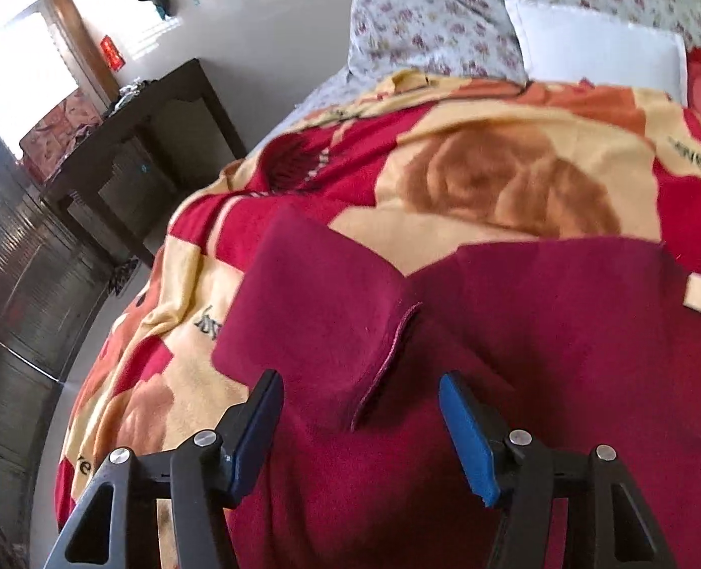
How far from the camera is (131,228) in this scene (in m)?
1.695

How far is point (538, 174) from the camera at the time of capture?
0.195 meters

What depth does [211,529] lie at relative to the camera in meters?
0.043

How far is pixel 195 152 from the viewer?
164.8 cm

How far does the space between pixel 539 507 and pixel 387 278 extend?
0.100 m

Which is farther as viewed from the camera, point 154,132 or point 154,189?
point 154,189

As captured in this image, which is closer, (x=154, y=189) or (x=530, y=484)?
(x=530, y=484)

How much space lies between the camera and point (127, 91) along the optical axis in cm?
108.2

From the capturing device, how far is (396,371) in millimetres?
125

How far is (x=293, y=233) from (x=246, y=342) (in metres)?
0.061

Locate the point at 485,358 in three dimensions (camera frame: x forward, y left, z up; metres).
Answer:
(0.123, -0.058, -0.031)

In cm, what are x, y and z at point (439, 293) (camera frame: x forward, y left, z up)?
(13.8, -4.0, -0.4)

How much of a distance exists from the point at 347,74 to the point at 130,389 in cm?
82.8

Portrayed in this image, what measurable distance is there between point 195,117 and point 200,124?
0.163 feet

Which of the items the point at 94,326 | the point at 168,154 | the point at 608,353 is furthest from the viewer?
the point at 168,154

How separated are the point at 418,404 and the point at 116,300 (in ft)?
6.498

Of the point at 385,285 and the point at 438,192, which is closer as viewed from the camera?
the point at 385,285

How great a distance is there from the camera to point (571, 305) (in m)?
0.116

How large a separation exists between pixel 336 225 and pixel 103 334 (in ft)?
6.108

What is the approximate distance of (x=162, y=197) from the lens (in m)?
1.862

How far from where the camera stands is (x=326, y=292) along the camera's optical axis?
5.66 inches

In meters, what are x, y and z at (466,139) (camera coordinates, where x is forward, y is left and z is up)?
(0.218, -0.092, 0.117)

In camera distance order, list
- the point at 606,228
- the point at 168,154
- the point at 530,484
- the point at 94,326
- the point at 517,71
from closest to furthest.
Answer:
the point at 530,484
the point at 606,228
the point at 517,71
the point at 94,326
the point at 168,154
